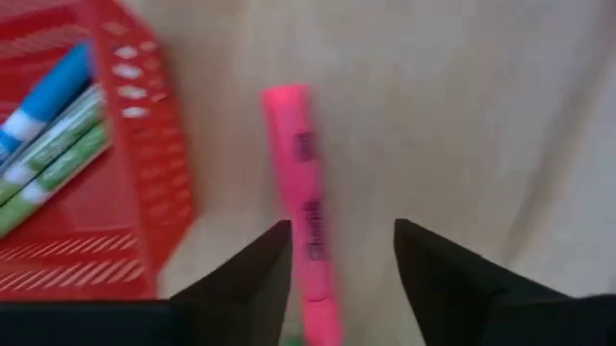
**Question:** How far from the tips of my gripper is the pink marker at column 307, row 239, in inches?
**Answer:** 1.4

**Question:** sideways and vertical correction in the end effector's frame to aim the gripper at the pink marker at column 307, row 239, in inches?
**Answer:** 0.5 left; 0.8 down

